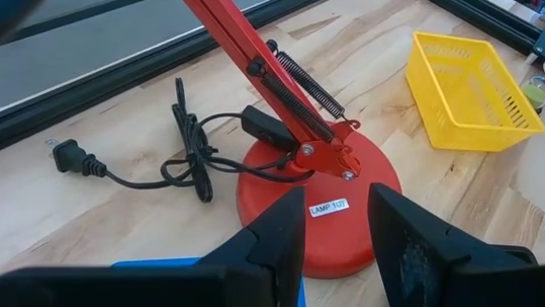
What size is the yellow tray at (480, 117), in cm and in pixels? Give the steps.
Actual size ~ 15.7 cm
Opposite edges: (443, 35), (494, 150)
Size in the image = sqrt((494 - 443)**2 + (150 - 35)**2) = 126 px
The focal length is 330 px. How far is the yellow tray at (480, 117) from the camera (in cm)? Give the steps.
Depth = focal length * actual size / size in the image = 330 * 15.7 / 126 = 41.1 cm
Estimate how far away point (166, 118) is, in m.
0.323
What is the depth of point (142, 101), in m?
0.329
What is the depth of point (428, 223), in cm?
7.5
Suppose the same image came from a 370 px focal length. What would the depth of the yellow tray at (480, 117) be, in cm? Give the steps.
Depth = focal length * actual size / size in the image = 370 * 15.7 / 126 = 46.1 cm
